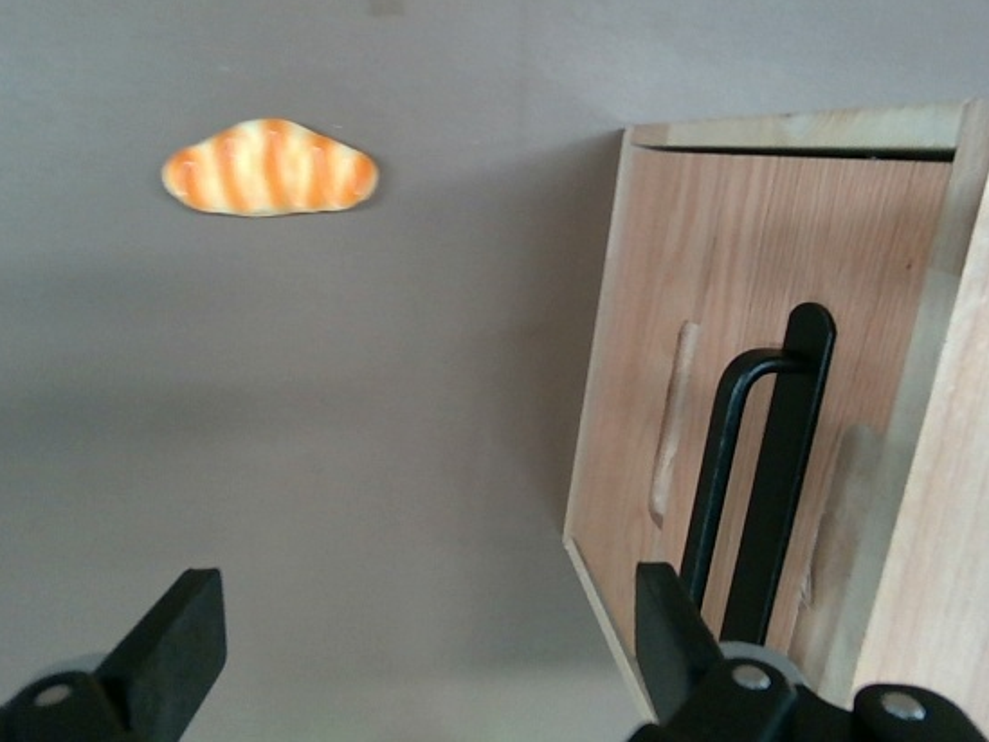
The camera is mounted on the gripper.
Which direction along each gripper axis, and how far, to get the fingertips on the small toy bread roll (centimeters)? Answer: left by 11.9, up by 10.2, forward by 30.5
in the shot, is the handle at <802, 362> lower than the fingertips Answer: no
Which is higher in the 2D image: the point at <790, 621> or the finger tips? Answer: the finger tips
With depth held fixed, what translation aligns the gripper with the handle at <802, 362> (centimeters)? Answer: right by 14.1, up by 1.7
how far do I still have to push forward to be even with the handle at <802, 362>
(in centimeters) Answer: 11.5
